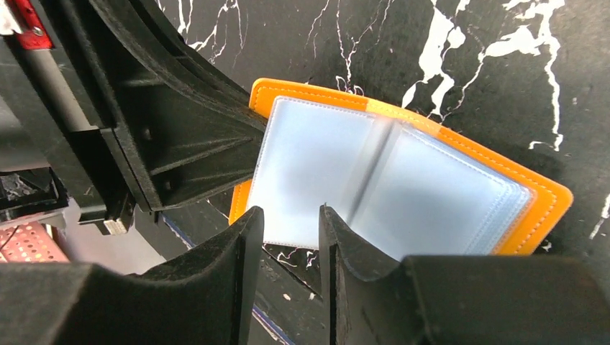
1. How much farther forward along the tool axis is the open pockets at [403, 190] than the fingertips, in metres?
Roughly 0.008 metres.
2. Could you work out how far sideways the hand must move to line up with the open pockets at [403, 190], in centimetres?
5.5 centimetres right.
